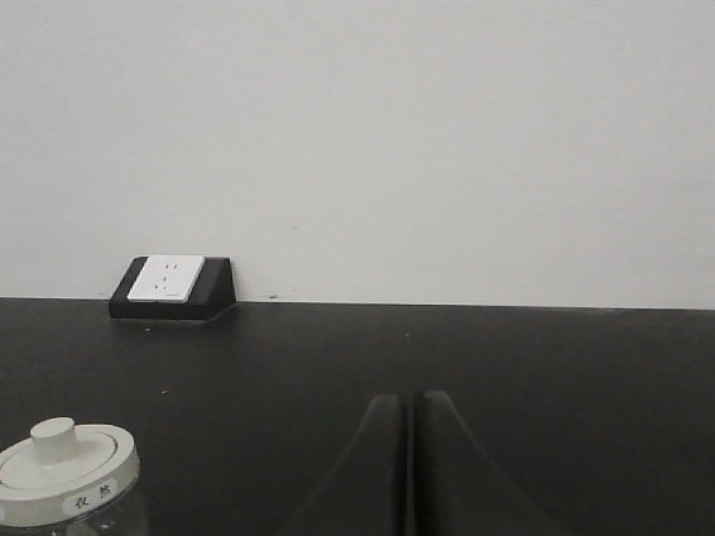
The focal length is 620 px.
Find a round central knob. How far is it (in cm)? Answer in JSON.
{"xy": [54, 439], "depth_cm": 35.1}
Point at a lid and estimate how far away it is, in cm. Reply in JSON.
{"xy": [63, 473], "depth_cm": 34.8}
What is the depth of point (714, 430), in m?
0.536
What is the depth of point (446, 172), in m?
0.836
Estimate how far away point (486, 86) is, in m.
0.794
